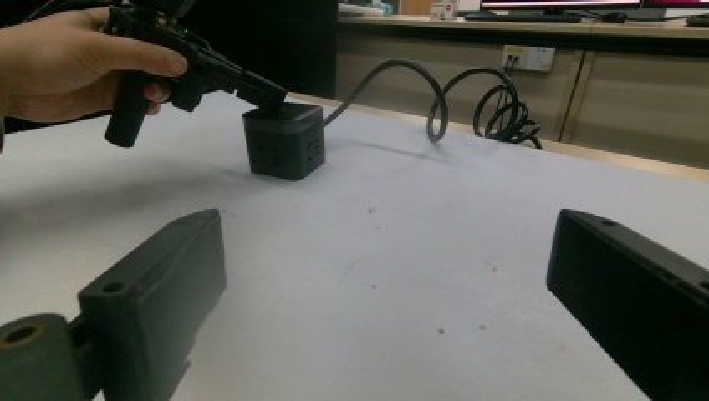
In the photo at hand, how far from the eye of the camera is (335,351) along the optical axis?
175 millimetres

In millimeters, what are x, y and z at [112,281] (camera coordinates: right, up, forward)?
(-40, -14, 60)

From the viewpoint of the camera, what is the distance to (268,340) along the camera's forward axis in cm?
18.1

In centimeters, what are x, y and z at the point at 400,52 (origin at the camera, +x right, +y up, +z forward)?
(20.2, 64.2, 157.9)

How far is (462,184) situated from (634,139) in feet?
4.247

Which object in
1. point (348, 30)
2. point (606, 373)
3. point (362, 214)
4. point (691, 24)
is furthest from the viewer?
point (348, 30)

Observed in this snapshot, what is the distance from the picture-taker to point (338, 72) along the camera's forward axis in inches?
71.40

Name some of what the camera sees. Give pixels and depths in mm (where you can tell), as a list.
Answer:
- wall socket (527,55): 1304 mm
- black cube-shaped power block (285,144): 319 mm
- thick black cable (397,64)

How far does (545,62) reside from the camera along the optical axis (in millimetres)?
1289

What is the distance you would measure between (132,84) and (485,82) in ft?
4.529

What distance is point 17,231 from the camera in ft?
0.877

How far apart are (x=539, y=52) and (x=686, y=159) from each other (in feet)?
1.951

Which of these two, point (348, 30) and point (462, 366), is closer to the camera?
point (462, 366)

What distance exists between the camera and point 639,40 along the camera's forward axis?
3.750 ft

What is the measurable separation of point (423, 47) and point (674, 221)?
139.6cm

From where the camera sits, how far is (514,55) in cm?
132.7

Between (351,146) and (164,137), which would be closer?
(351,146)

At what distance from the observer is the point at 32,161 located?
1.241ft
